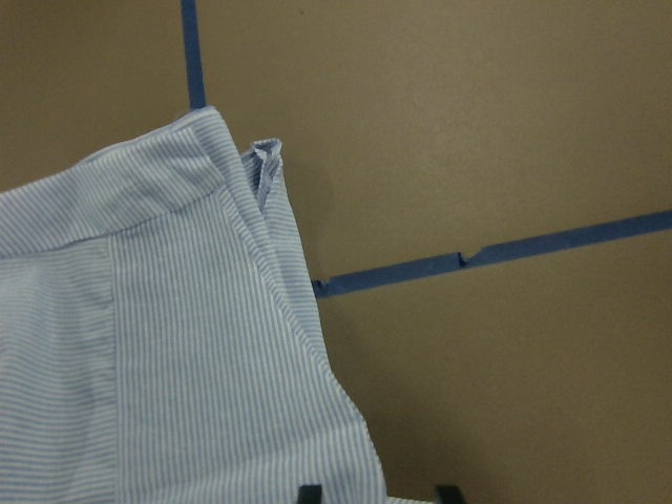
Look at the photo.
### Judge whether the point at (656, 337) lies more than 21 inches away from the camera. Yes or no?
no

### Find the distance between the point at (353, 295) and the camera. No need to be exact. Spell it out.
ten inches

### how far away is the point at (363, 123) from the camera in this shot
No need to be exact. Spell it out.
eleven inches

